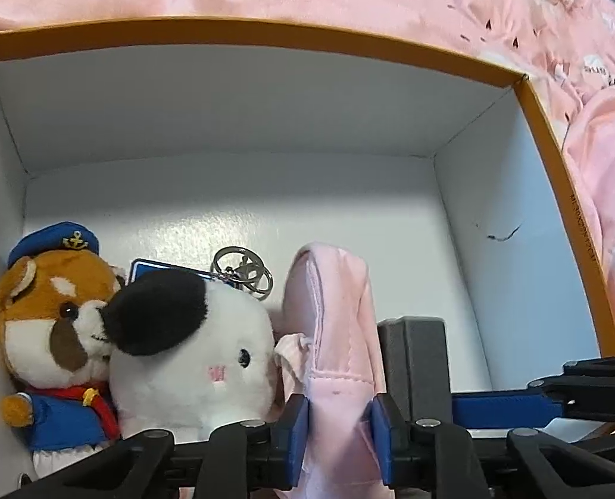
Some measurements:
Operator: How far from the spot at (x=336, y=74) is the black ear at (x=158, y=312) in cm?
Robot: 15.3 cm.
Operator: What is the distance between the camera and the spot at (x=9, y=431) in cm?
Robot: 13.6 cm.
Operator: Answer this for the image: the blue sailor cap at (x=55, y=241) closer to the camera than the open box at (x=247, y=99)? (Y/N)
Robot: Y.
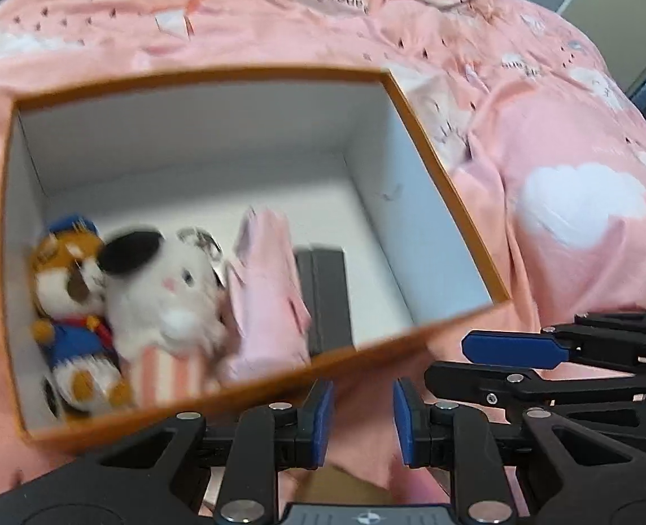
Operator: How far from the white plush at (x=165, y=284) is the pink bedspread at (x=580, y=149) in cm?
Robot: 46.0 cm.
Operator: What is the distance between the camera and the spot at (x=385, y=31) in cm?
Robot: 59.9 cm.
Operator: Answer this for the image: the orange box at (x=445, y=183) closer to the camera than the white plush at (x=165, y=284)? (Y/N)
Robot: N.
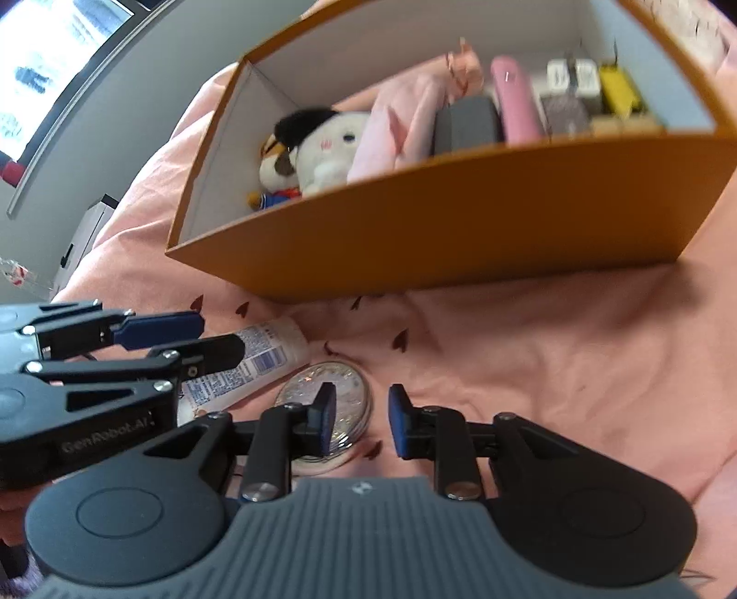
Operator: How far from the round silvery tin at (x=349, y=398) is the orange box at (x=460, y=216) in cm?
Robot: 12.8 cm.
Operator: What is the distance between the camera and the spot at (x=574, y=168) in cm?
Robot: 9.4 cm.
Operator: Answer this for the image: the orange box at (x=460, y=216) closer to the camera than the spot at (x=175, y=176)? (Y/N)
Robot: Y.
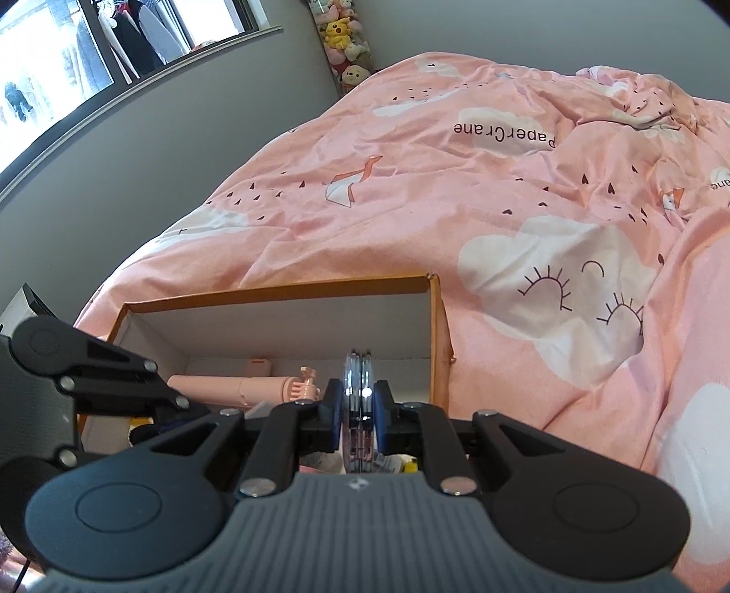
Operator: How far from the spot at (x=196, y=90) is the spot at (x=350, y=348) in cm?
Robot: 158.6 cm.
Operator: What is the distance between the camera and the flat round compact at (x=358, y=388) in cm?
Robot: 12.5 cm.
Operator: Answer this for the image: the spot at (x=317, y=49) closer to the camera than the spot at (x=196, y=90)? (Y/N)
Robot: N.
